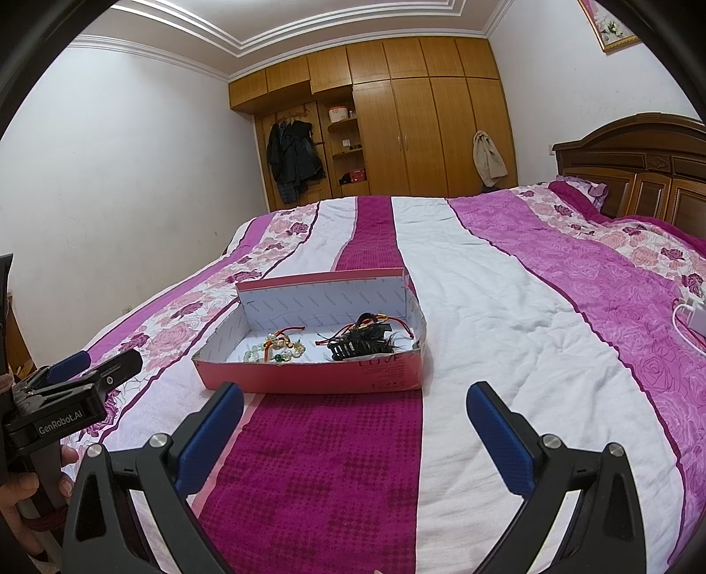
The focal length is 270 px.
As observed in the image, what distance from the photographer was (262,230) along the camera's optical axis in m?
1.289

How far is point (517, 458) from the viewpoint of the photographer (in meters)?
0.059

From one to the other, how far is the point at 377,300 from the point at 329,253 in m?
0.480

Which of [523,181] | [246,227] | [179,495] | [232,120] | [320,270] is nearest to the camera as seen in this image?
[179,495]

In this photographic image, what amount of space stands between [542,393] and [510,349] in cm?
8.4

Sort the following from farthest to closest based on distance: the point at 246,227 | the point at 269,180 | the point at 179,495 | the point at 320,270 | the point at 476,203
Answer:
1. the point at 269,180
2. the point at 246,227
3. the point at 476,203
4. the point at 320,270
5. the point at 179,495

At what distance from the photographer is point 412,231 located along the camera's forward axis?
3.321 feet

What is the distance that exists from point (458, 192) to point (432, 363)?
103.05 inches

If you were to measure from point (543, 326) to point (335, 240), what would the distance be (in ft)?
2.773

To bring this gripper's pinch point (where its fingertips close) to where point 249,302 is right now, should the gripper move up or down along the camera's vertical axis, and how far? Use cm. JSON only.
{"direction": "up", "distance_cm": 4.3}

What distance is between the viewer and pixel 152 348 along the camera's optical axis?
0.426 metres

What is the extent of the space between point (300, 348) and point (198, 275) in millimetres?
776

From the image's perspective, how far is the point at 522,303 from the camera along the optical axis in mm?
376

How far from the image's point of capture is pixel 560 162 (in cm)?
132.5

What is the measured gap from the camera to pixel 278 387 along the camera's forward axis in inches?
11.11

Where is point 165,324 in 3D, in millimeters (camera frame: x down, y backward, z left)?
(41, -518, 434)

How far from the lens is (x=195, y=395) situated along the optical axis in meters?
0.292

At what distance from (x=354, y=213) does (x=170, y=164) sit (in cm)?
171.5

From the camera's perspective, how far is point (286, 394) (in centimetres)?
28.9

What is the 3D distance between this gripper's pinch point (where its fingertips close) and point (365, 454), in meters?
0.116

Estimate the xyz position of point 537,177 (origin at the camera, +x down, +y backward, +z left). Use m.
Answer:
(-1.149, -1.799, -1.648)

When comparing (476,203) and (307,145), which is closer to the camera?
(476,203)

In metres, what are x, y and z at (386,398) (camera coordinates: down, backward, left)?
(0.095, -0.265, -0.034)

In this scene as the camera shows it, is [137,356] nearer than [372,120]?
Yes

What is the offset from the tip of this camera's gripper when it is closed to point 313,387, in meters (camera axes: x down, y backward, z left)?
(0.050, -0.149, 0.043)

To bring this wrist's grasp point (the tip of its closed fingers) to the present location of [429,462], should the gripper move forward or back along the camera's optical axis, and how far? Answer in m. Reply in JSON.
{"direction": "forward", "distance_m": 0.056}

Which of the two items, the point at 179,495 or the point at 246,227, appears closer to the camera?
the point at 179,495
